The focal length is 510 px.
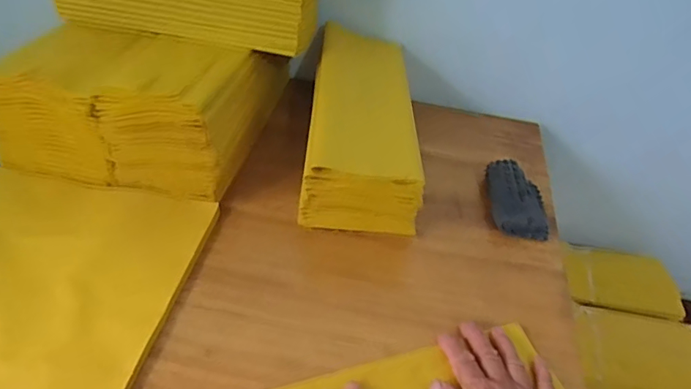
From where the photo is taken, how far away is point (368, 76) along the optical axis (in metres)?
0.654

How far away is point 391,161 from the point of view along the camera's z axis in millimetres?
535

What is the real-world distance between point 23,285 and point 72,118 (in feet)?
0.584

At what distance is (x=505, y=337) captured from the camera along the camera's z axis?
0.471 metres

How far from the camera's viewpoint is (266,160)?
0.657 metres

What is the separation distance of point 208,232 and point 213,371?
157mm

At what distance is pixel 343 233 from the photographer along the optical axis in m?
0.574

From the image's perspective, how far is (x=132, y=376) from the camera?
0.426 m

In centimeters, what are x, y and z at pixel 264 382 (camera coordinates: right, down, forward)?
(-7.1, 16.4, 44.1)

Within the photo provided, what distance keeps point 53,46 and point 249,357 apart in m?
0.435

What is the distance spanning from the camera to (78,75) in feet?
1.784

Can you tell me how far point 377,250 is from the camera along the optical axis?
0.562 m

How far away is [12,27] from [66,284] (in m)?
1.030

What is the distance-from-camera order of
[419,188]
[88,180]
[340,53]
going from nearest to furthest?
[419,188]
[88,180]
[340,53]

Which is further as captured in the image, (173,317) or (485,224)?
(485,224)

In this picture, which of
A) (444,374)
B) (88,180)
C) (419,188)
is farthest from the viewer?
(88,180)

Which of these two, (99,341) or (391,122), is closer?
(99,341)

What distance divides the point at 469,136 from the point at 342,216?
0.895 ft

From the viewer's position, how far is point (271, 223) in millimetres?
576

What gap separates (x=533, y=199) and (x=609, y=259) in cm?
30.3

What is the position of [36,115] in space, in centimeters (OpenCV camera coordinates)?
(-32.8, -8.4, 53.7)

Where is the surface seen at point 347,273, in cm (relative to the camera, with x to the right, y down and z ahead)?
(0.2, 8.3, 53.6)

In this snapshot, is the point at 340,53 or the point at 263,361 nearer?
the point at 263,361
